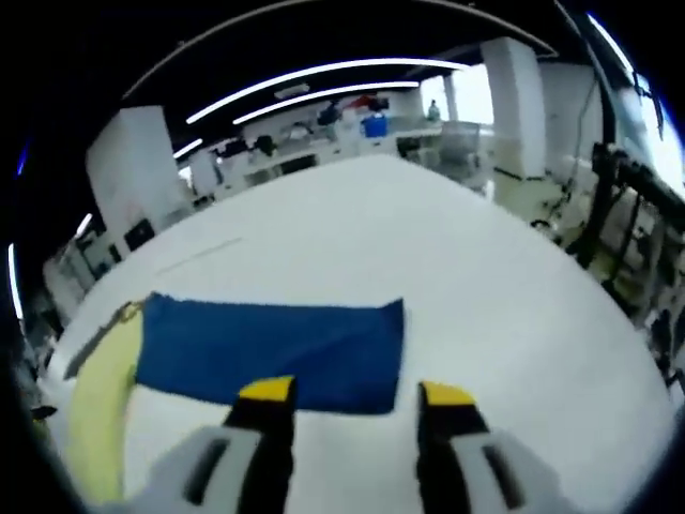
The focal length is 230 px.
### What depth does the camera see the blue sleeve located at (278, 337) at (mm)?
184 mm

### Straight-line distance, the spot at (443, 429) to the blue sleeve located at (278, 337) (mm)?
156 mm

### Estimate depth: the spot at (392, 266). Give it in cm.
23.2 cm

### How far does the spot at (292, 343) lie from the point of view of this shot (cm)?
17.7 cm

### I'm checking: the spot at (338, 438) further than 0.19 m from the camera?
no

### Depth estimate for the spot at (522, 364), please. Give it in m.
0.113 m

